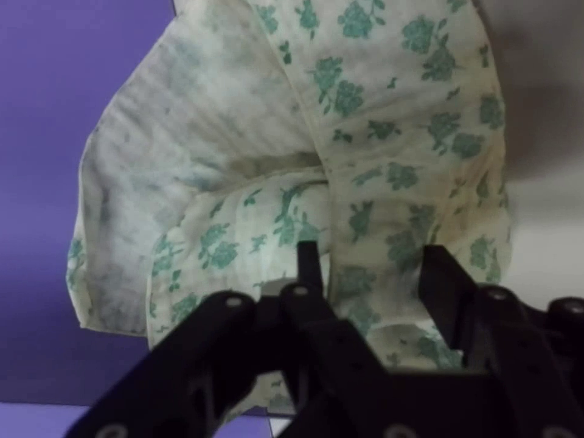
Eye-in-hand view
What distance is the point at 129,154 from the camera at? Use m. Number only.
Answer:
0.199
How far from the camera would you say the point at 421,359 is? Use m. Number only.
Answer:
0.229
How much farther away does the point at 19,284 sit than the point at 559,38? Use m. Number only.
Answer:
0.034
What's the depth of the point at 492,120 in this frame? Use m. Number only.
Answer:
0.184
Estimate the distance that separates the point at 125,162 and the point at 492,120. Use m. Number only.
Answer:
0.159
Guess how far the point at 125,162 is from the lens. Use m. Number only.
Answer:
0.201
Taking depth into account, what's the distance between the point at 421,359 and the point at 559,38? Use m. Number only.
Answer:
0.162
